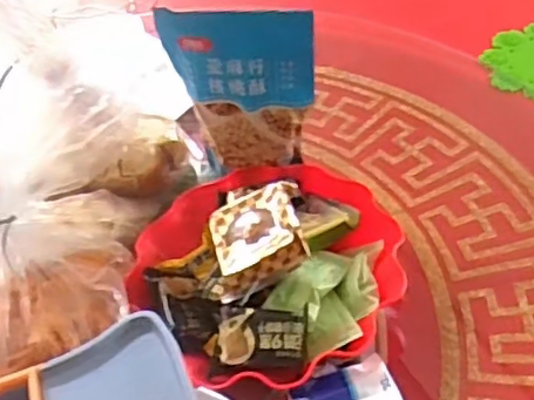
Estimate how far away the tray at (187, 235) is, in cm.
59.9
